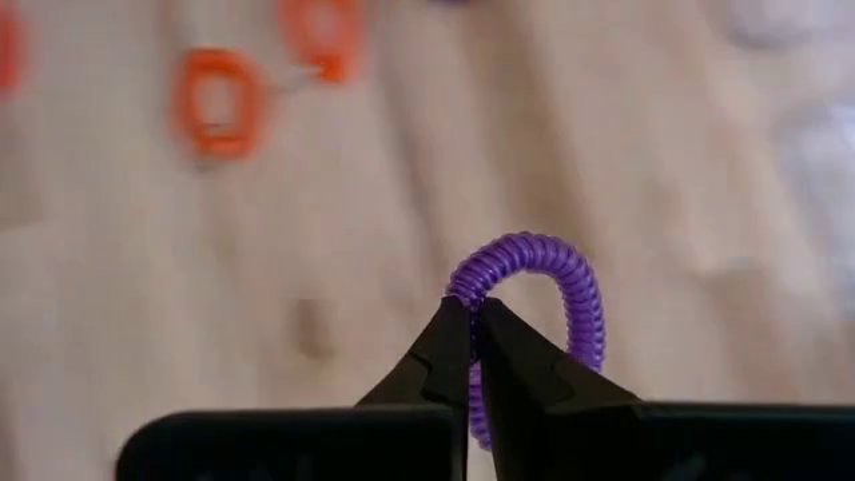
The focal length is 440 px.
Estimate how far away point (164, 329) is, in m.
0.218
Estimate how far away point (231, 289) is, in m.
0.219
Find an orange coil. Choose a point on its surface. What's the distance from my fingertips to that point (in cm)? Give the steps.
Where the fingertips would meet: pixel (475, 316), depth ≈ 10.9 cm
Orange coil: pixel (209, 62), depth ≈ 22.1 cm
Ahead = object depth - fingertip depth = 22.1 - 10.9 = 11.2 cm
Right of the fingertips ≈ -12.6 cm
Down from the fingertips ≈ -11.1 cm
Straight-line distance = √(ahead² + right² + down²) = √(11.2² + (-12.6)² + (-11.1)²) = 20.2 cm
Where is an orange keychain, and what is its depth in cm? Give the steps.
Location: (330, 55)
Edges: (286, 41), (360, 41)
Apparent span = 360 - 286 = 74 px
Real span ≈ 3.9 cm
Depth = focal length · real span / apparent span = 440 · 3.9 / 74 = 23.2 cm
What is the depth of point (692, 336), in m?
0.218
